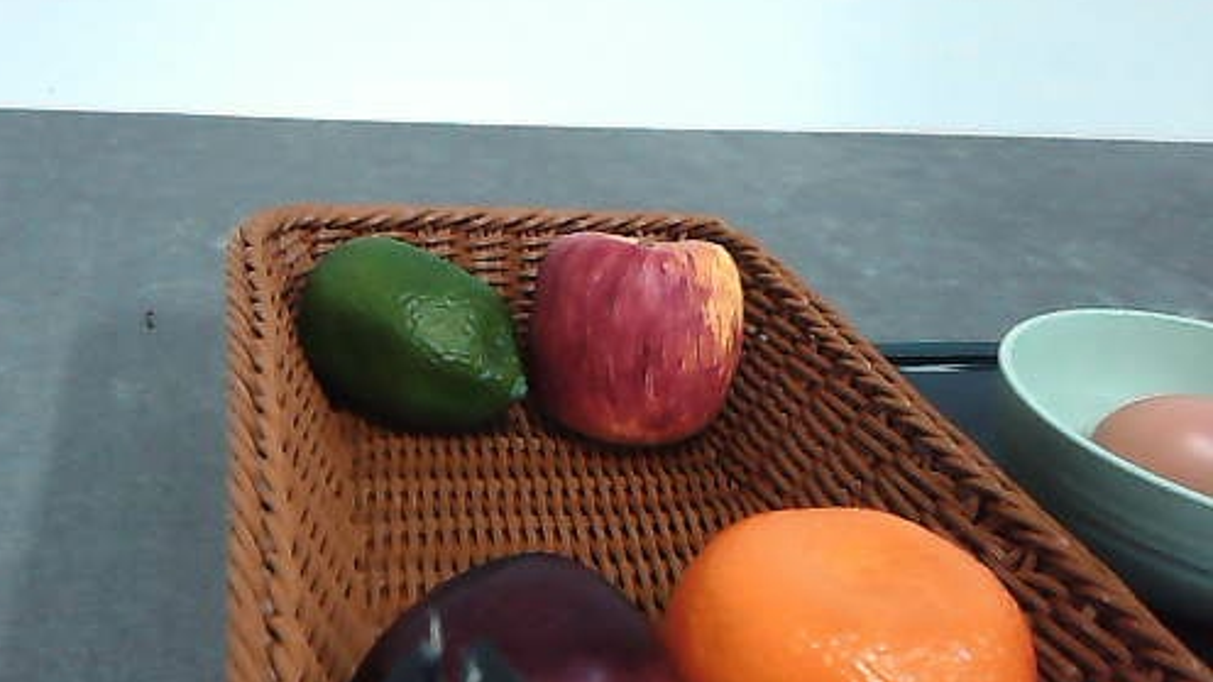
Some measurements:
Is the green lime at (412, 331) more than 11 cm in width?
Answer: Nope.
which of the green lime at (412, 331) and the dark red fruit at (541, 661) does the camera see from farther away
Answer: The green lime.
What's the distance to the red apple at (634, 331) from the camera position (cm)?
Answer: 34.3 cm.
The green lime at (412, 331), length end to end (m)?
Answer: 0.083 m.
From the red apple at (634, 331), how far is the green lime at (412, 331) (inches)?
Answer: 2.7 in.
